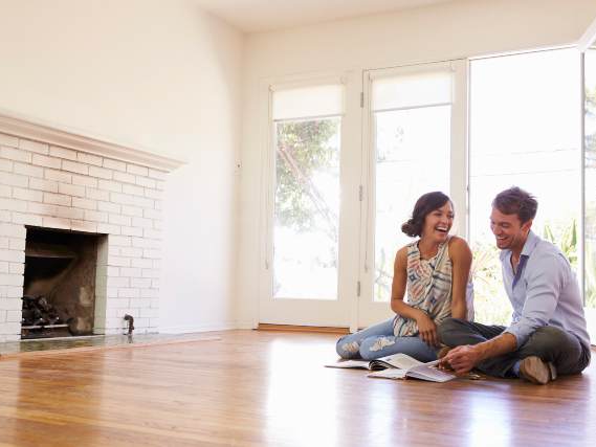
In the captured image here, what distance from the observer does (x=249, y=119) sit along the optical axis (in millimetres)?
6609

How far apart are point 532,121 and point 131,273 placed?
536 centimetres

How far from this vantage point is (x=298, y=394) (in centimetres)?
245

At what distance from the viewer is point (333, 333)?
590cm

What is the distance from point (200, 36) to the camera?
6086 millimetres

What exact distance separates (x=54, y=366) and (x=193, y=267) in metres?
2.80

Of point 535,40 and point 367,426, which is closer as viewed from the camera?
point 367,426

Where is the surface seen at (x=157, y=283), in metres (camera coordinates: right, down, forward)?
(-1.04, 0.44, 5.40)

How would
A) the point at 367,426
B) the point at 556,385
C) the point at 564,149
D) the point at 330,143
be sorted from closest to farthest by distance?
the point at 367,426
the point at 556,385
the point at 330,143
the point at 564,149

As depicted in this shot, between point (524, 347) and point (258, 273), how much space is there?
3.78 metres

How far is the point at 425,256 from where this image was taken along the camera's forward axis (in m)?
3.40

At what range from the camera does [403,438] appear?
170 cm

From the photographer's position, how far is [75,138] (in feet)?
14.8

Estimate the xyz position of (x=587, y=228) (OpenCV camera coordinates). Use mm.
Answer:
(1988, 36, 4921)

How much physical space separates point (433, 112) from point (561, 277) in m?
3.20

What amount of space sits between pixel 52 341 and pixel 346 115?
10.3ft

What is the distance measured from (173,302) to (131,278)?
0.63 m

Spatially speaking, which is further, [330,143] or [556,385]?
[330,143]

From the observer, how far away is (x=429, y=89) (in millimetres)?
5852

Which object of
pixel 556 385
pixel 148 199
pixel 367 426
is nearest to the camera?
pixel 367 426

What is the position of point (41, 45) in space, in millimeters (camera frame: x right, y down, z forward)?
(-1593, -1106, 4521)

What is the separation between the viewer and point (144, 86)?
5.40 m
